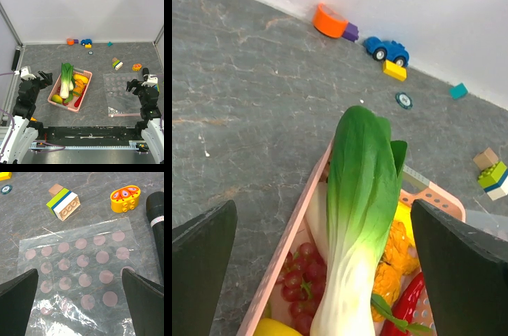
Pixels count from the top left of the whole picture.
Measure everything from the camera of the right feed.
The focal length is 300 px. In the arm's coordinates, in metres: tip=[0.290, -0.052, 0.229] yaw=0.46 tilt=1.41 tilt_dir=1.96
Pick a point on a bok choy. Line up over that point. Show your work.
Bok choy: pixel (360, 203)
Where the gripper would land: (235, 279)
Offset right in the picture: about 0.082 m
Offset up in the picture: about 0.053 m
Picture right, in the arm's axes = (cos(yaw), sin(yaw)) = (cos(0.46), sin(0.46)) = (0.896, 0.444)
Picture up, in the arm's axes = (-sin(yaw), cos(yaw)) = (-0.444, 0.896)
Move = offset right * picture right + offset up * picture up = 0.082 * (0.896, 0.444) + 0.053 * (-0.444, 0.896) = (0.050, 0.084) m
Target = tip + move = (0.290, -0.052) + (0.050, 0.084) = (0.340, 0.032) m
Distance to move = sqrt(0.050^2 + 0.084^2) = 0.098 m
Lined up to begin with (within 0.02 m)? 0.098 >= 0.02, so no
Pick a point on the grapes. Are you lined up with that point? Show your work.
Grapes: pixel (301, 266)
Where the gripper would land: (235, 279)
Offset right in the picture: about 0.060 m
Offset up in the picture: about 0.011 m
Picture right, in the arm's axes = (cos(yaw), sin(yaw)) = (cos(0.46), sin(0.46)) = (0.896, 0.444)
Picture up, in the arm's axes = (-sin(yaw), cos(yaw)) = (-0.444, 0.896)
Move = offset right * picture right + offset up * picture up = 0.060 * (0.896, 0.444) + 0.011 * (-0.444, 0.896) = (0.049, 0.036) m
Target = tip + move = (0.290, -0.052) + (0.049, 0.036) = (0.339, -0.016) m
Distance to move = sqrt(0.049^2 + 0.036^2) = 0.061 m
Lined up (within 0.02 m)? 0.061 >= 0.02, so no
